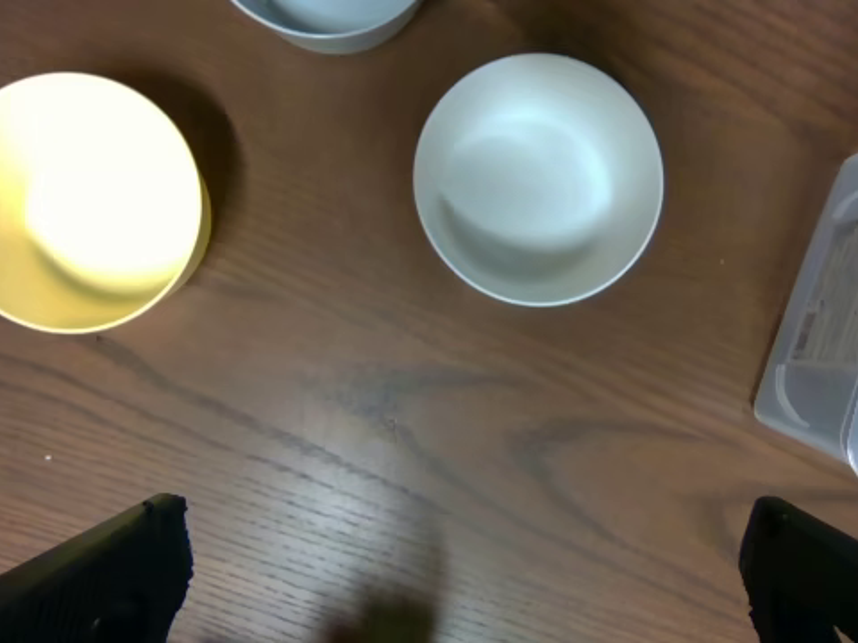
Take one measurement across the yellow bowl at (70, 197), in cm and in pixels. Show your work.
True size ~ 11.5 cm
Edge pixels: (9, 85), (126, 318)
Size in the image = sqrt((126 - 9)**2 + (318 - 85)**2) = 261 px
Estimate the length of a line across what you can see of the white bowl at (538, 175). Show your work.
True size ~ 12.0 cm
Edge pixels: (444, 99), (633, 260)
Size in the image = sqrt((633 - 444)**2 + (260 - 99)**2) = 248 px
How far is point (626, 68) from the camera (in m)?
0.323
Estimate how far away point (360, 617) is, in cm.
31.9
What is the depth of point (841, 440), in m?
0.232
